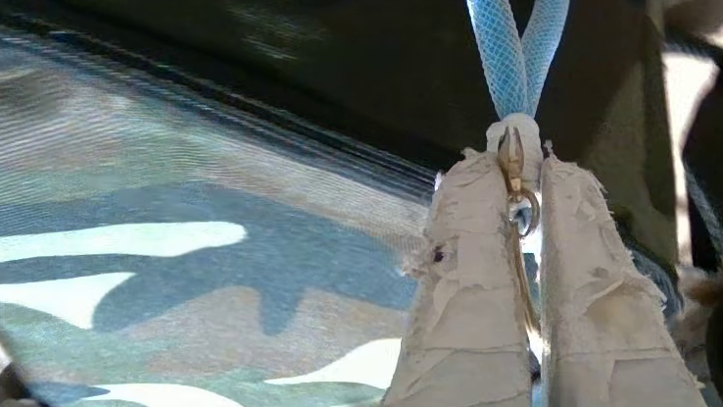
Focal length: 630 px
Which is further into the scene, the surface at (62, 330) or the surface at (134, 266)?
The surface at (62, 330)
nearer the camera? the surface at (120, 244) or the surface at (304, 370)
The surface at (120, 244)
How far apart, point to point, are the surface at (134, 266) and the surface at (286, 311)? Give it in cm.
5.2 centimetres
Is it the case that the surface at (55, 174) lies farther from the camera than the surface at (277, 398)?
No
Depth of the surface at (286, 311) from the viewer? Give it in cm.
23.4 centimetres
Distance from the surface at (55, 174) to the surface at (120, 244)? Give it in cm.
3.3 centimetres
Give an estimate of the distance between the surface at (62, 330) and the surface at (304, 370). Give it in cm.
9.6 centimetres
